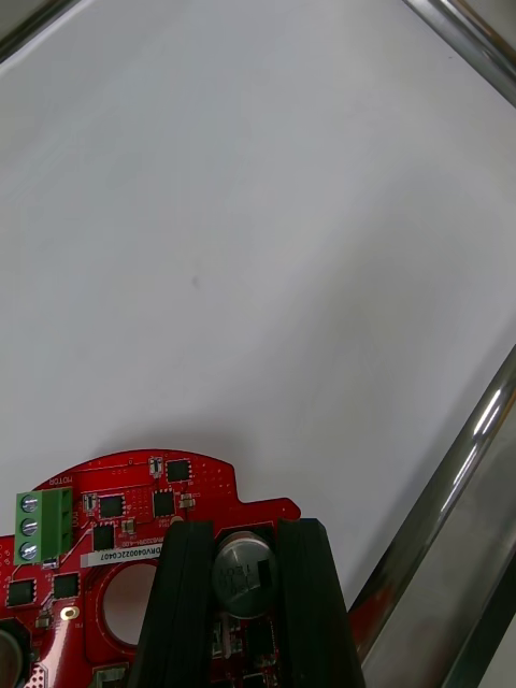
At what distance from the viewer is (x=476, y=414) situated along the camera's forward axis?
0.16m

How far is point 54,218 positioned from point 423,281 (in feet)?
0.45

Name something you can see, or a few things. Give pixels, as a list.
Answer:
- round red circuit board [119, 532]

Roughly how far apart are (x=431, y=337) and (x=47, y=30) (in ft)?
0.59

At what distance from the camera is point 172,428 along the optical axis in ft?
0.46

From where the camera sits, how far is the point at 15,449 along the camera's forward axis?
131 mm

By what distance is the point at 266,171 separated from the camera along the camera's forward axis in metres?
0.16

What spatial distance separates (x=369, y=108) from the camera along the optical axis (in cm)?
17.1

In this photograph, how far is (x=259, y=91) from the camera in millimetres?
163

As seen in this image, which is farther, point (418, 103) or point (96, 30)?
point (418, 103)

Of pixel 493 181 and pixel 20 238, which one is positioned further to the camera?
pixel 493 181

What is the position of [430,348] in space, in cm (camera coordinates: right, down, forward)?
(7.1, 0.6, 16.3)

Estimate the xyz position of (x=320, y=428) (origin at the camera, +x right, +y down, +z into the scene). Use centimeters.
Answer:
(2.6, 3.4, 15.0)

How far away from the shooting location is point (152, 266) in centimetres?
14.6

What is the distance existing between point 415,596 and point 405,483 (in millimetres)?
36

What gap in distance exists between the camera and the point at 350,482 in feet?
0.49

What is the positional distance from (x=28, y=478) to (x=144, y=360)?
1.99 inches

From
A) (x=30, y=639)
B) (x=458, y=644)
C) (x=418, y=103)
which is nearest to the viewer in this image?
(x=30, y=639)
